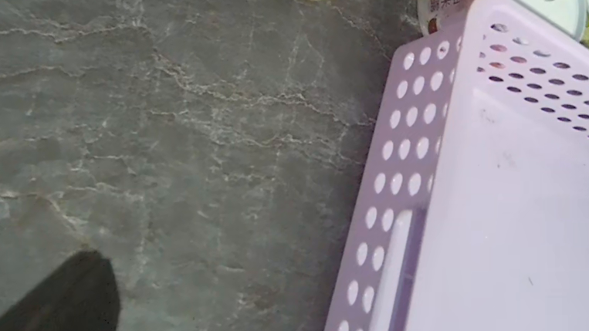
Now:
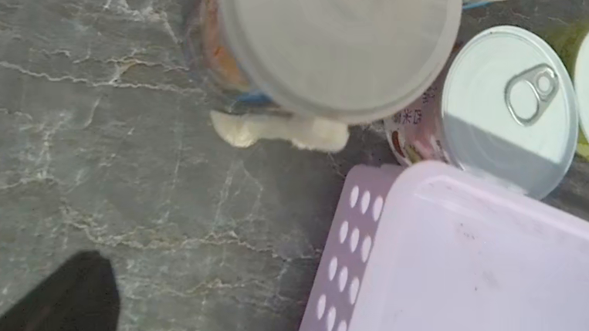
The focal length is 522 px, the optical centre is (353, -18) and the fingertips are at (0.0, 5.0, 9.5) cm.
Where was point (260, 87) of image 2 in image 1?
out of view
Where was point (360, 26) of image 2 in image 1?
out of view
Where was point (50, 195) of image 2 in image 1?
[143, 42]
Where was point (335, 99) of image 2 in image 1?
out of view
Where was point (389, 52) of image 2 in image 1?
out of view
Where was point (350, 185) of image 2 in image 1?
[401, 57]
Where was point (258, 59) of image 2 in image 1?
out of view
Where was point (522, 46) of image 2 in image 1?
out of view
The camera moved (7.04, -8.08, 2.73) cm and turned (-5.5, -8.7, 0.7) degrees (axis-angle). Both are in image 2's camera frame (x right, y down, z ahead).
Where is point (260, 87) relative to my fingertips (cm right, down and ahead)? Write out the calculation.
Same point in image 1: out of view, so can't triangulate
Depth: about 12.3 cm
Right of the camera: about -2.2 cm
Down from the camera: about 2.3 cm
Offset = (right, down, depth) - fingertips = (-2.2, 2.3, 12.3) - (0.0, 5.0, 9.5) = (-2.2, -2.7, 2.8) cm
Between the fingers? no
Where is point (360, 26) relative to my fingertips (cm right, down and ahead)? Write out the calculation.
Same point in image 1: out of view, so can't triangulate
Depth: about 12.9 cm
Right of the camera = (x - centre x) * depth / focal length = (360 - 353) * 12.9 / 522 = 0.2 cm
Down from the camera = (y - centre y) * depth / focal length = (26 - (-18)) * 12.9 / 522 = 1.1 cm
Offset = (right, down, depth) - fingertips = (0.2, 1.1, 12.9) - (0.0, 5.0, 9.5) = (0.2, -3.9, 3.4) cm
Between the fingers? no
